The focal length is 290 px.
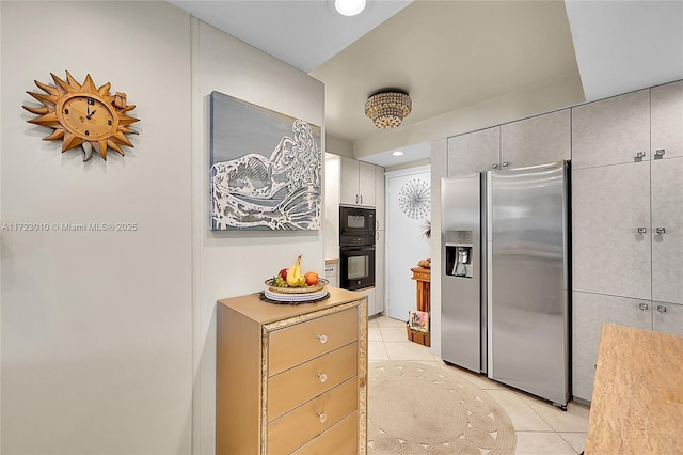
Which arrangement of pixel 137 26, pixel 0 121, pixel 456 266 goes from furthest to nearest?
1. pixel 456 266
2. pixel 137 26
3. pixel 0 121

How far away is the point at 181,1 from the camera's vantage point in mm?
1327

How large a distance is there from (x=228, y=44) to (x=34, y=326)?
1510mm

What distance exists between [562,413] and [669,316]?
1.01m

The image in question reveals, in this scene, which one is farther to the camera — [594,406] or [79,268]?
[79,268]

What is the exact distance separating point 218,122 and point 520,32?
6.41 feet

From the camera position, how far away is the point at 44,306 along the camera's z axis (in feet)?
3.44

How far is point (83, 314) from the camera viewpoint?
112 centimetres

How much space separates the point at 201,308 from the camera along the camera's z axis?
1.43 meters

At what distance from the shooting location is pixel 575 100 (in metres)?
2.33

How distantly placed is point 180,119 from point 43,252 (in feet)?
2.51

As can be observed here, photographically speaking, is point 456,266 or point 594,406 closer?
point 594,406

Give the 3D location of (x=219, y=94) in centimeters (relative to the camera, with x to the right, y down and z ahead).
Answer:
(-62, -67, 146)

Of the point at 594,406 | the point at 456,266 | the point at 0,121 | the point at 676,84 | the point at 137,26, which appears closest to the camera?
the point at 594,406

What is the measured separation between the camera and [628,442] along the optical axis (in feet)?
1.97

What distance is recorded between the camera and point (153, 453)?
1.27m

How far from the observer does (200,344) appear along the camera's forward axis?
1421 millimetres

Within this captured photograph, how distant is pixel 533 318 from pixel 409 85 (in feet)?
7.43

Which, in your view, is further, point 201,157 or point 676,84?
point 676,84

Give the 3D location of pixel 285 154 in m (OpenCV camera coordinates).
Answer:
(-0.33, -0.43, 1.70)

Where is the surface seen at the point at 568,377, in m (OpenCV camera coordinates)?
(1.84, 1.22, 2.33)

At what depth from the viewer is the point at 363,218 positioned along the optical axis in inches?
164

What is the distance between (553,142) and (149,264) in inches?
118
